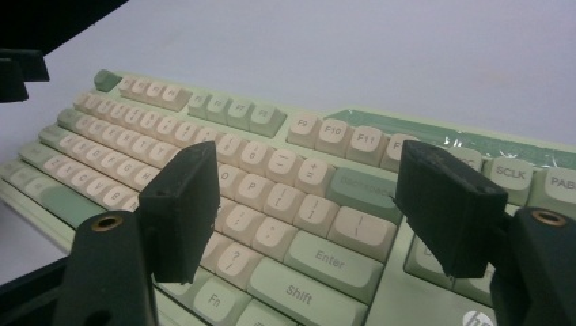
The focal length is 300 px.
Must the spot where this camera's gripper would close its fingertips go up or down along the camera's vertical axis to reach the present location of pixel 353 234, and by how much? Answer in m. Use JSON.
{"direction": "down", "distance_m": 0.025}

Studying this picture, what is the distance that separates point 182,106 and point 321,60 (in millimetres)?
133

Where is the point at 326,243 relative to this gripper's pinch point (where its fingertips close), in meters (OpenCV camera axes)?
(0.009, 0.030, 0.021)

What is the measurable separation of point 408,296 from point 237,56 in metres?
0.276

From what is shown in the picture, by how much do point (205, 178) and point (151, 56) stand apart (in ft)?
1.078

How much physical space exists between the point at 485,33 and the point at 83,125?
1.117ft

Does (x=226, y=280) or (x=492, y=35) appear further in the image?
(x=492, y=35)

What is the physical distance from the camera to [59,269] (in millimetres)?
63

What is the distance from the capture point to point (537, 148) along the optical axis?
0.138 metres

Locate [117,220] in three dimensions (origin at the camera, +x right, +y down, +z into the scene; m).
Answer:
(-0.040, 0.014, 0.069)

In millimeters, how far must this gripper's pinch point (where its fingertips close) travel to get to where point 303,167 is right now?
44

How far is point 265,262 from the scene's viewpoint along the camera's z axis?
13.5 cm

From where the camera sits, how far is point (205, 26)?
1.230 ft

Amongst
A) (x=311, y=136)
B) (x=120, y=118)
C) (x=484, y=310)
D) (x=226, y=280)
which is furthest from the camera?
(x=120, y=118)

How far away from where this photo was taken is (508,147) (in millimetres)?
141

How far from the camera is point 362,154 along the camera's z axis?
0.154 meters

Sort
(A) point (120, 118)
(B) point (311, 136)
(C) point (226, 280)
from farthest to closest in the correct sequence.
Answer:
(A) point (120, 118) → (B) point (311, 136) → (C) point (226, 280)

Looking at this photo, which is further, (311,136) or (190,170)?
(311,136)

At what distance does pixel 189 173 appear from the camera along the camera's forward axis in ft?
0.261

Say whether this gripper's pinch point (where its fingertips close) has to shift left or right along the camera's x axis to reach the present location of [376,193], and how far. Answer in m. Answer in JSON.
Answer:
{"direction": "right", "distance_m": 0.033}

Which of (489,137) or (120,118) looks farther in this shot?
(120,118)

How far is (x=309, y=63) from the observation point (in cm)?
27.7

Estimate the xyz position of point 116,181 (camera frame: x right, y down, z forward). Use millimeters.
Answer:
(-113, 12, 193)

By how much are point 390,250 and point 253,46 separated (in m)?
0.262

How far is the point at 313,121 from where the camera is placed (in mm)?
170

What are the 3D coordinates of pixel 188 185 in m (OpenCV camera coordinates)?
(-0.026, 0.006, 0.076)

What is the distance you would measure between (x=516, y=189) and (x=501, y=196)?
0.070 metres
